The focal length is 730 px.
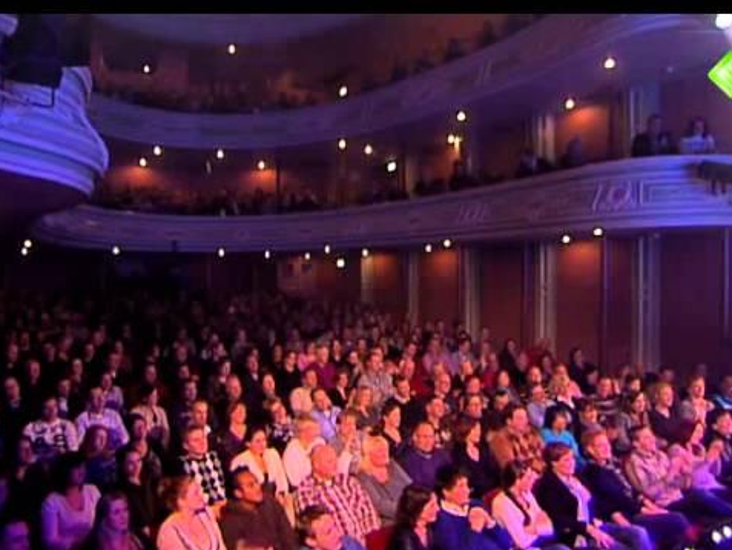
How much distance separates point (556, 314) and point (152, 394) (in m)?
9.45

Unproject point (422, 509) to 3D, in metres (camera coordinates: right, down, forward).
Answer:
(0.32, 1.32, 4.10)

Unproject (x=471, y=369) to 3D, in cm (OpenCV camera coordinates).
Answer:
(127, 114, 877)

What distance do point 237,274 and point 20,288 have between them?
5.64 metres

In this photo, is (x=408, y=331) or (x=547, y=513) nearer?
(x=547, y=513)

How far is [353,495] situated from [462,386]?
10.5 ft

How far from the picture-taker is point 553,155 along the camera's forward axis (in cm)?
1421

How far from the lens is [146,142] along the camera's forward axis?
17515 millimetres

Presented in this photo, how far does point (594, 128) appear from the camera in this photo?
13.4 meters

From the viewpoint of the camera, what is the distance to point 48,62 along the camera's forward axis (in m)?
5.23

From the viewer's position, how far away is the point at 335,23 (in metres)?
20.0

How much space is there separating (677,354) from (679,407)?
16.9 feet

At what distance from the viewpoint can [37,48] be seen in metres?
5.15

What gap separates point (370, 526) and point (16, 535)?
213cm

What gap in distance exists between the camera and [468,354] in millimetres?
10574

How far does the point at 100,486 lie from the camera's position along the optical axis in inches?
189

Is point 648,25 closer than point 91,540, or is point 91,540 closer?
point 91,540

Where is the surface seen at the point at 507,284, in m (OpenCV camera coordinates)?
(2.89, 0.21, 15.01)

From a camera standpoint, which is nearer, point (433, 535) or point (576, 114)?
point (433, 535)

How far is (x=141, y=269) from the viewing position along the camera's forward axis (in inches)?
784

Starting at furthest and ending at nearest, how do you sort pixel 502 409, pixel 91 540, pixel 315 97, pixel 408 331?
pixel 315 97 > pixel 408 331 > pixel 502 409 > pixel 91 540

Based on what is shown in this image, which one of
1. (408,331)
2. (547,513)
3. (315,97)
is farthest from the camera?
(315,97)

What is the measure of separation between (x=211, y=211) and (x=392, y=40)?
6383mm
